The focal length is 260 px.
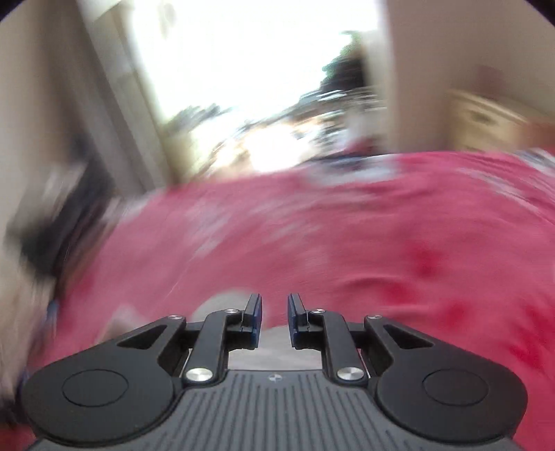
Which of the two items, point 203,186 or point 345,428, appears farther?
point 203,186

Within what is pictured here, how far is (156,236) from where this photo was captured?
0.499m

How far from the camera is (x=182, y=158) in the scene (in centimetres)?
186.6

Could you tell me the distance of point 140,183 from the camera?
1422mm

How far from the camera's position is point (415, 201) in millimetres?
399

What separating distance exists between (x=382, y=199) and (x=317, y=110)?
1783 mm

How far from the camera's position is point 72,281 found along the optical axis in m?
0.434

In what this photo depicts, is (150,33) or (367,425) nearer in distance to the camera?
(367,425)

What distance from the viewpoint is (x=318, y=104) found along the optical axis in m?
1.867

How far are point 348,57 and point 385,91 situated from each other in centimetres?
41.3

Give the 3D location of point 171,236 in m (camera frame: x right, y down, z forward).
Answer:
(-0.203, -0.006, 0.485)

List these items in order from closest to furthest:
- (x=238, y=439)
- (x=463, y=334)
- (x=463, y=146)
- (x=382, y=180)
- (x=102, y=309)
(x=238, y=439) → (x=463, y=334) → (x=102, y=309) → (x=382, y=180) → (x=463, y=146)

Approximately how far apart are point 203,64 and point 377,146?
186.0 cm

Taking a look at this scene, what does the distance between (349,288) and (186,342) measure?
0.256 meters

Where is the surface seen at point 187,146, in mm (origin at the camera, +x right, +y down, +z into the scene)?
(-698, -744, 1924)

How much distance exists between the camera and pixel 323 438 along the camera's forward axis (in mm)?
38

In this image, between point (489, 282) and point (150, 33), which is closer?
point (489, 282)

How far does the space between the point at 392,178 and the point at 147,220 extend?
0.548m

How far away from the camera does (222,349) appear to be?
7.0cm

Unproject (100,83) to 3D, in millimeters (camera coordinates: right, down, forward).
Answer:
(-992, -887, 1029)

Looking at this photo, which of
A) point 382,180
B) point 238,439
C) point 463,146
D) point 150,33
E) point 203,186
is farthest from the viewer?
point 150,33

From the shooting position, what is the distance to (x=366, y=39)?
121.8 cm

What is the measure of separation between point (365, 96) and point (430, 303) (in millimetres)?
1732
